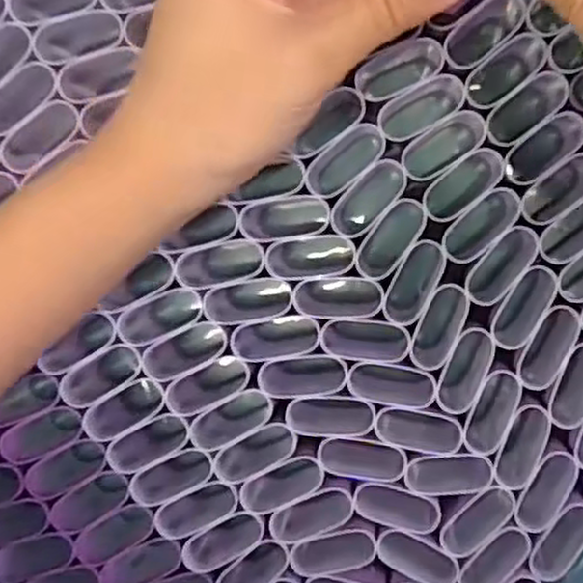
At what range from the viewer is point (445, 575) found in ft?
0.953

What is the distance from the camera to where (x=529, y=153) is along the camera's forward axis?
0.309 m

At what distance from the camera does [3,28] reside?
29.1 centimetres

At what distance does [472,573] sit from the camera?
0.968 ft

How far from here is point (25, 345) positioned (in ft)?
0.875

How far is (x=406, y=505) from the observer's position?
29.9 centimetres

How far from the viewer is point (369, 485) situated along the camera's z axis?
0.968 ft

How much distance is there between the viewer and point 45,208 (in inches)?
9.40

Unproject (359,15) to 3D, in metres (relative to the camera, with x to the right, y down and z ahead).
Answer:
(0.020, -0.078, 0.206)

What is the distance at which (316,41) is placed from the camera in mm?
204
